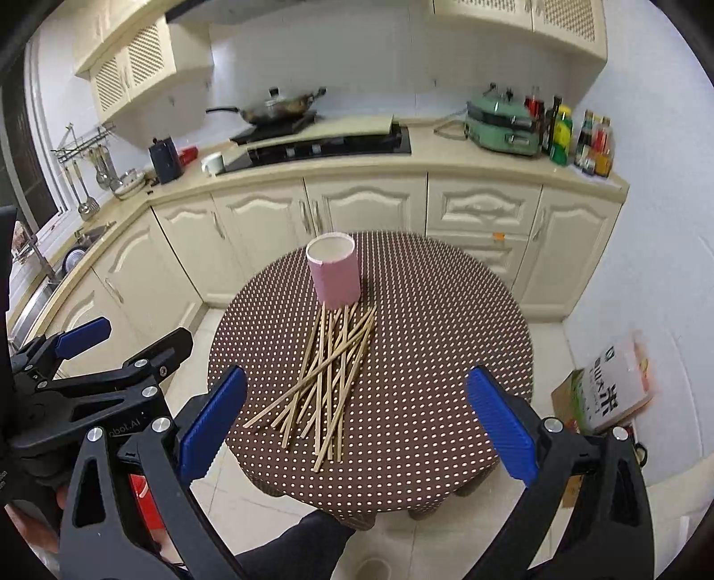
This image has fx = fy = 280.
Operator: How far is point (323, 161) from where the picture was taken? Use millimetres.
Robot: 820 millimetres from the camera.
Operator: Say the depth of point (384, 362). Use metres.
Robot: It's roughly 0.398 metres from the lens.
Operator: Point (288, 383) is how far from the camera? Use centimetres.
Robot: Depth: 38.6 centimetres.
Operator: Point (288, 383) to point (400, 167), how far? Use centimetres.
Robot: Around 67.3 centimetres.
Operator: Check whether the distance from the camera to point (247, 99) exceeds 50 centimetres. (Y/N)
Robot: Y
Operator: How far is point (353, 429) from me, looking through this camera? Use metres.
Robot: Estimated at 0.328 metres.
